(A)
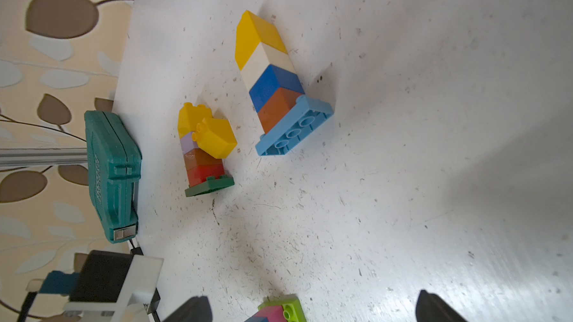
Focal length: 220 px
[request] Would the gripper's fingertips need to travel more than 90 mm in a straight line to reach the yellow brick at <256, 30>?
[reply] Yes.
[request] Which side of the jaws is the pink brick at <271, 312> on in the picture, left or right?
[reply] left
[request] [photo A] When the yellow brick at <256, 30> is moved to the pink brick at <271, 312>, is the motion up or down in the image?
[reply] down
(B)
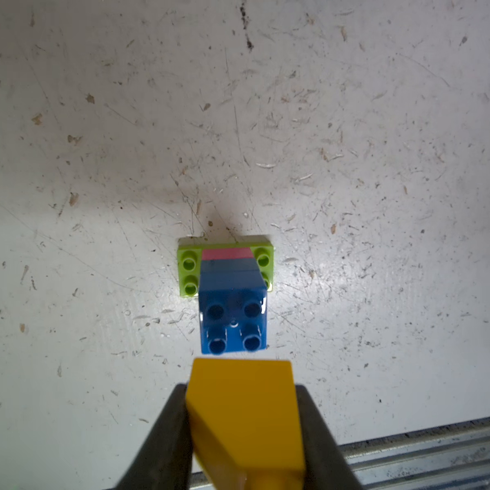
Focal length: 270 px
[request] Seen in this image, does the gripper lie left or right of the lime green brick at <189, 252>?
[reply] right
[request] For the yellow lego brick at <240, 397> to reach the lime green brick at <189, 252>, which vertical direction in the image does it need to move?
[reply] up
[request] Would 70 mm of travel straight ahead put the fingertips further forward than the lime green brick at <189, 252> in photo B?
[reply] No.
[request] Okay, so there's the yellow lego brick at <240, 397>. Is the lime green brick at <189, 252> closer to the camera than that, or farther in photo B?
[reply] farther
